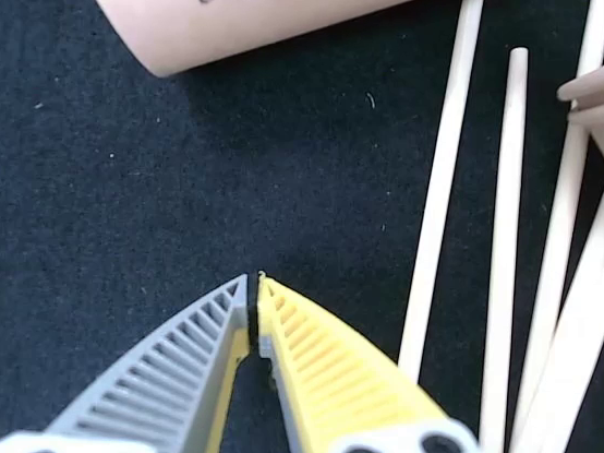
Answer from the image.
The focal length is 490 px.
> distance pixel (564, 285) and pixel (576, 212)
I need it in m.
About 0.020 metres apart.
> please estimate depth for pixel (564, 285)
I need it in m.
Roughly 0.138 metres from the viewpoint.
> How far into the scene is pixel (35, 309), counting from the camera, in m?
The depth is 0.131 metres.
> How far are pixel (338, 376) and pixel (43, 321) from each other, in m?
Approximately 0.087 metres.
> In this picture, how far from the camera is pixel (389, 407), in m?
About 0.081 metres.
> Report the depth value at pixel (576, 212). I need it in m.
That's 0.140 metres.
> Can you measure pixel (35, 309) to pixel (189, 158), in m?
approx 0.057 metres
> Work out which of pixel (338, 376) and pixel (189, 158) is closer to the camera.
It looks like pixel (338, 376) is nearer.
